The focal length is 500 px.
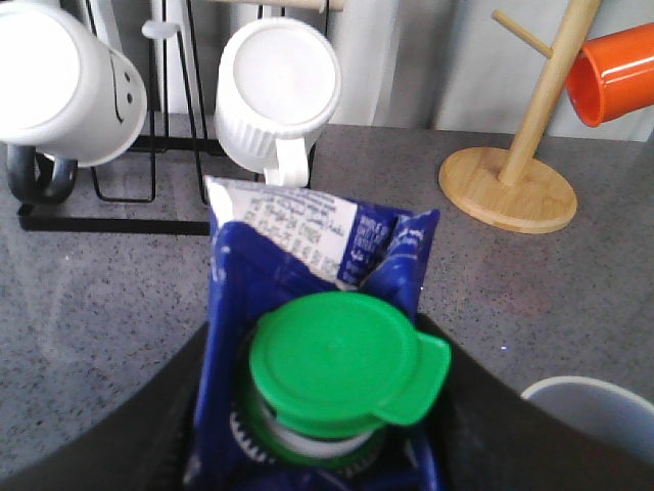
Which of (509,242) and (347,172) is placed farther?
(347,172)

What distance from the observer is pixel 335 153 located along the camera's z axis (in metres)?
0.532

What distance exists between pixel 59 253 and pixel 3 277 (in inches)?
1.52

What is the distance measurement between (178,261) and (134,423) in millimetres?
318

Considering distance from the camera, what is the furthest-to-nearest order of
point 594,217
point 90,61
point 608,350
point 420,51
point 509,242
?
point 420,51 > point 594,217 > point 509,242 > point 608,350 > point 90,61

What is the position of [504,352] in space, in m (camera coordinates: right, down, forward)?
(0.121, 0.089, 0.346)

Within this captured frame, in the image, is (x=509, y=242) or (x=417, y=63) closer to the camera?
(x=509, y=242)

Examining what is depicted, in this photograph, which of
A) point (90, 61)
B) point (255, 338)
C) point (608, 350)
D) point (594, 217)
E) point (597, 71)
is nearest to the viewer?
point (255, 338)

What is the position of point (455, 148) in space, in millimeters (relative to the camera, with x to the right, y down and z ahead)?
(143, -83, 563)

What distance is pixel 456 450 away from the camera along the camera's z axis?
3.13 inches

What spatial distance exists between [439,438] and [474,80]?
534mm

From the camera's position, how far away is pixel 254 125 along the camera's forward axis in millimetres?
299

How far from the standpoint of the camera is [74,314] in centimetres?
33.0

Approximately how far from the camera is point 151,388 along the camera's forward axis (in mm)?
82

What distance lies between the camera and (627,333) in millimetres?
370

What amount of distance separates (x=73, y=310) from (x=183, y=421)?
296mm

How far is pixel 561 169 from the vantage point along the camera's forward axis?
55.1 centimetres

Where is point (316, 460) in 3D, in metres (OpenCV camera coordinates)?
(-0.002, 0.039, 0.082)

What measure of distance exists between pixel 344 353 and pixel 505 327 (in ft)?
1.028

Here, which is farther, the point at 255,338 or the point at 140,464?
the point at 255,338

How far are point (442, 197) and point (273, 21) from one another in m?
0.250

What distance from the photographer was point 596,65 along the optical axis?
1.313 feet

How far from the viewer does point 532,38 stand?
402 millimetres
